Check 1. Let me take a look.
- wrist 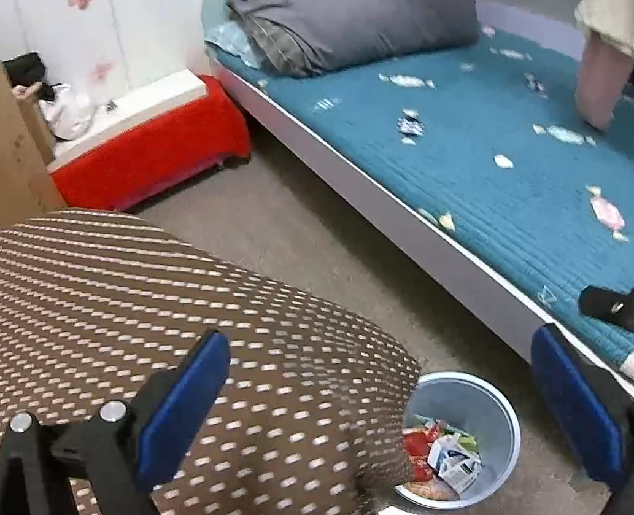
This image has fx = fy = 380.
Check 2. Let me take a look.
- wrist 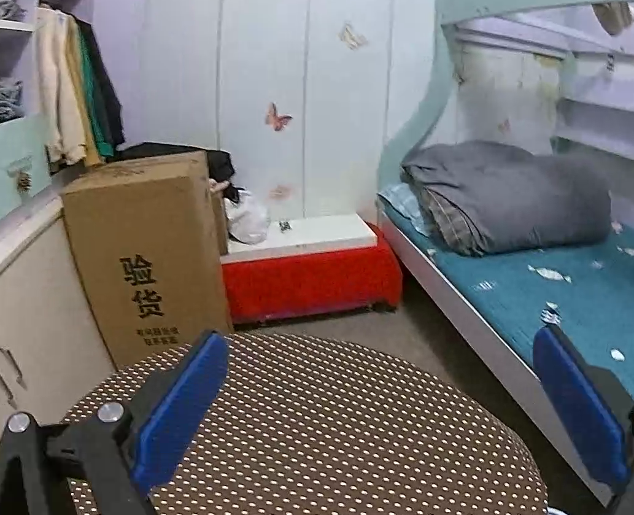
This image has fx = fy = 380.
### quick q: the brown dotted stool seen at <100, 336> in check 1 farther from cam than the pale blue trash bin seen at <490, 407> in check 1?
nope

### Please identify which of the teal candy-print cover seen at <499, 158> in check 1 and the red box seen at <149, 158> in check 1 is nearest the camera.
the teal candy-print cover

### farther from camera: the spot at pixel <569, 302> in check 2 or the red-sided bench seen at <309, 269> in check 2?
the red-sided bench seen at <309, 269> in check 2

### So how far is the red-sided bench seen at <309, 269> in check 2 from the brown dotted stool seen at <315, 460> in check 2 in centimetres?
~123.3 cm

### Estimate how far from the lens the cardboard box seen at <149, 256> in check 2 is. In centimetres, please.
~107.2 cm

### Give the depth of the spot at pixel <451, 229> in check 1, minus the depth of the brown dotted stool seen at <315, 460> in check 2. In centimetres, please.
27.3 cm

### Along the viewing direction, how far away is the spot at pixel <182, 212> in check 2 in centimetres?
~103.4 cm

